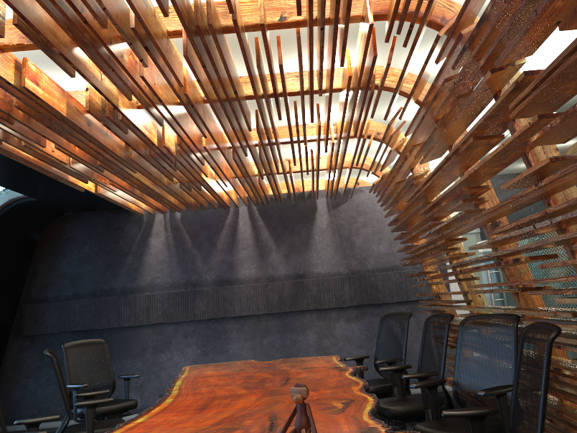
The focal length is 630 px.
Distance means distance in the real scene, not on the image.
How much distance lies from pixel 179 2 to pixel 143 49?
73cm

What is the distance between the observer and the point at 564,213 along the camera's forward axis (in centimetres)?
322

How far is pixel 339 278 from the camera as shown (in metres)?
9.81

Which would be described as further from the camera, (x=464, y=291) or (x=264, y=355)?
(x=264, y=355)

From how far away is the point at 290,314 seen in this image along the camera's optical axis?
9791 mm

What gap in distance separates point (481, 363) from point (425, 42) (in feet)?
8.91

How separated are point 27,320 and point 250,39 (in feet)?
22.0

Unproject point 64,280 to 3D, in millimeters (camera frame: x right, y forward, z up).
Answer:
(-3412, 9993, -949)

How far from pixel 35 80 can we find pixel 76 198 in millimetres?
4745

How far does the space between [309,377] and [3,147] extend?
10.7ft

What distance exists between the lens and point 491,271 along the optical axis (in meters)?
8.37

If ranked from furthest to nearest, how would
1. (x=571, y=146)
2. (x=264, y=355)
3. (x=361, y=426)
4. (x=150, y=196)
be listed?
(x=264, y=355)
(x=150, y=196)
(x=571, y=146)
(x=361, y=426)

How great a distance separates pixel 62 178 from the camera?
271 inches

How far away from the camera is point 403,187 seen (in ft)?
21.7

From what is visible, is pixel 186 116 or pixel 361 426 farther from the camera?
pixel 186 116

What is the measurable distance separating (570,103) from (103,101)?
390cm

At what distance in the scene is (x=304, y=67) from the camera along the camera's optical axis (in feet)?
19.2

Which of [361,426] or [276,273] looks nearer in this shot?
[361,426]

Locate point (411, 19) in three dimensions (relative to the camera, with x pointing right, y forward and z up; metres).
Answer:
(0.72, 3.52, 1.14)

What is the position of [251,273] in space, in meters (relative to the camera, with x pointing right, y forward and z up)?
(-0.56, 9.89, -0.85)

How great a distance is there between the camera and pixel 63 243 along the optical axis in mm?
10069

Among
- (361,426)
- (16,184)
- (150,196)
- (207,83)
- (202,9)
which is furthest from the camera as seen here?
(150,196)

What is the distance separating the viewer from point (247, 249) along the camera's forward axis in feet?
32.6
